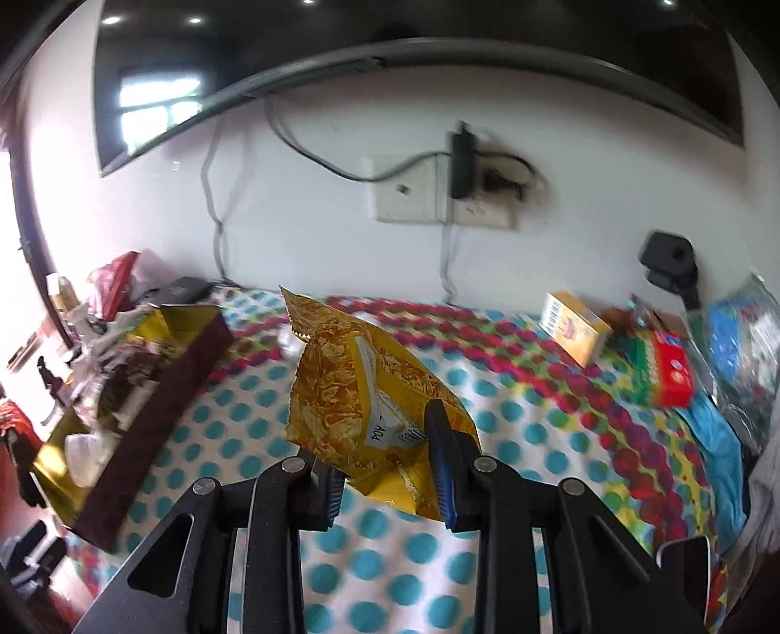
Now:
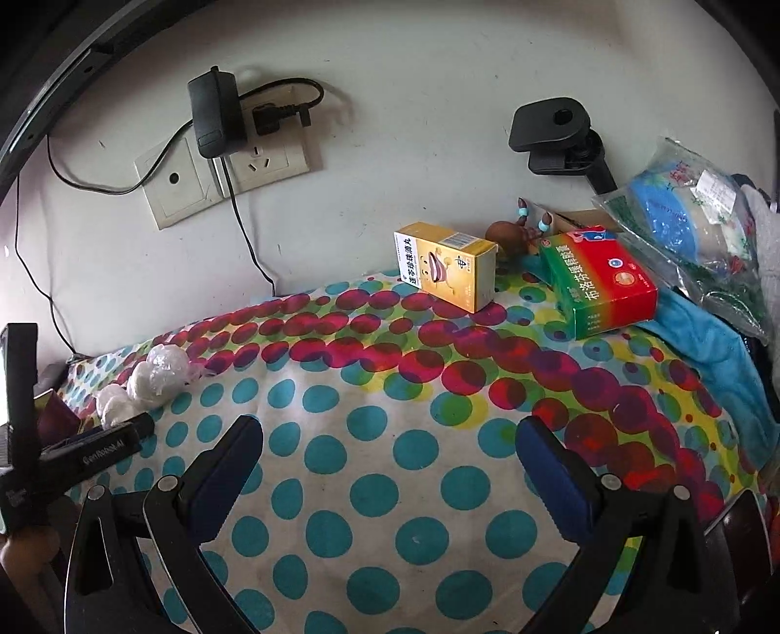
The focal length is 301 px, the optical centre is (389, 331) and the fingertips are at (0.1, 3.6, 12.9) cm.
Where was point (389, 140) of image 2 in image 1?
[564, 227]
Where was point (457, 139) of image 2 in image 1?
[607, 241]
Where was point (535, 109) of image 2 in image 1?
[662, 240]
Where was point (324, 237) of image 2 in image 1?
[498, 276]
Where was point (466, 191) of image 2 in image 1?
[601, 279]
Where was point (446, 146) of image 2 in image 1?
[599, 245]
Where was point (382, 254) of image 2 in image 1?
[530, 301]
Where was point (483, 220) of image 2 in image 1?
[604, 302]
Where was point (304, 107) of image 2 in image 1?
[520, 185]
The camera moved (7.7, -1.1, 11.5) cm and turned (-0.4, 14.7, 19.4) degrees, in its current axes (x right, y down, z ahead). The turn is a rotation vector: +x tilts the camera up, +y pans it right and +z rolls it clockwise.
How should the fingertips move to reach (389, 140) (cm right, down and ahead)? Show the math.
Match in image 1: (564, 227)
Lens distortion: too large to triangulate
Estimated depth ~ 22.7 cm
Right of the camera ~ 0.0 cm
Down from the camera ~ -16.9 cm
Offset = (right, down, depth) - fingertips = (0.0, -16.9, 22.7) - (0.1, 3.6, 12.9) = (-0.1, -20.5, 9.8) cm
Would the fingertips close on that exact spot? no
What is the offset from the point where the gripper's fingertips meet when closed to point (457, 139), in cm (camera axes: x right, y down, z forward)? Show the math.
Match in image 1: (607, 241)
Lens distortion: too large to triangulate
Estimated depth ~ 23.3 cm
Right of the camera ~ 6.3 cm
Down from the camera ~ -17.8 cm
Offset = (right, down, depth) - fingertips = (6.3, -17.8, 23.3) - (0.1, 3.6, 12.9) = (6.2, -21.4, 10.4) cm
Would the fingertips close on that exact spot? no
